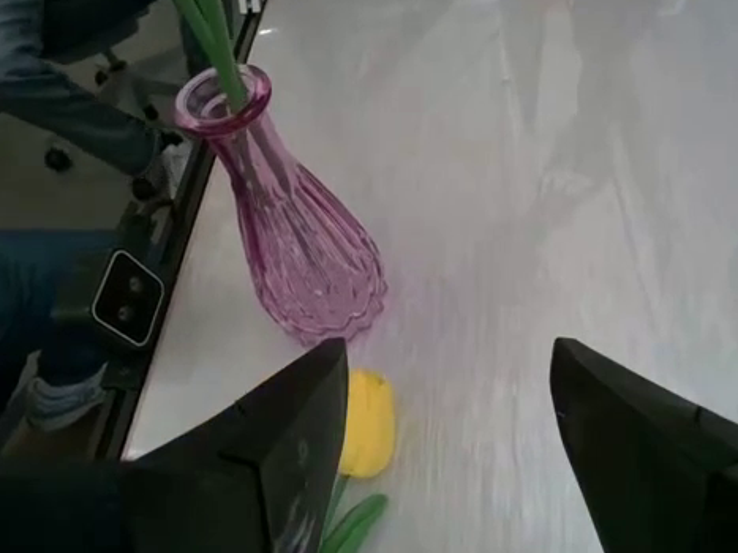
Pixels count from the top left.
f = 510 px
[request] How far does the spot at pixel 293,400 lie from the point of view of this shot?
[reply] Approximately 75 mm
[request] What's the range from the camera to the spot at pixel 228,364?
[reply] Approximately 299 mm
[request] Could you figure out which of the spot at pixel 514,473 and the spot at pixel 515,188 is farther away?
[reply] The spot at pixel 515,188
